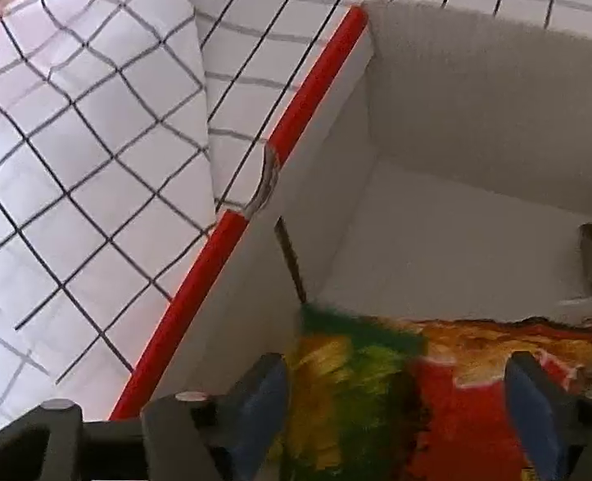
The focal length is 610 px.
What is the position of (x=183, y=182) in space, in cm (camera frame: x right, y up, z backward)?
(-6.4, 3.3, -34.5)

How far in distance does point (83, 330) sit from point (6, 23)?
0.848 feet

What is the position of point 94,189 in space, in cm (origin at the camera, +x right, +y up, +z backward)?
(-11.9, 2.9, -34.7)

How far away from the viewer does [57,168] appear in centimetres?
35.0

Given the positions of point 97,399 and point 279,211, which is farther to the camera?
point 97,399

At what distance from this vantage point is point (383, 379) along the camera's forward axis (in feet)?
0.66

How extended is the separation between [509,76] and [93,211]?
0.768ft

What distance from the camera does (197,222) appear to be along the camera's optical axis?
0.33m

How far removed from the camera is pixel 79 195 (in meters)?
0.34

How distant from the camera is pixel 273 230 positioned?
0.747 ft

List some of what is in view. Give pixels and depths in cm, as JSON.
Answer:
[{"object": "green snack bag", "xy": [347, 411], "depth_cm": 20.1}, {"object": "open cardboard box", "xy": [568, 101], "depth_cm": 24.6}, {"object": "checked cloth", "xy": [77, 166], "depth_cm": 35.2}]

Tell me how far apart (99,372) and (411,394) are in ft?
0.52

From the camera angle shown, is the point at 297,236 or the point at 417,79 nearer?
the point at 297,236

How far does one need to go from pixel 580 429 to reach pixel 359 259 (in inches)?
8.27

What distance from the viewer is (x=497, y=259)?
0.29m

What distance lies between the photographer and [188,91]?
384mm

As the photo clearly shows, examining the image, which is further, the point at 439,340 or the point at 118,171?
the point at 118,171

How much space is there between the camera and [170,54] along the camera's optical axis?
15.29 inches
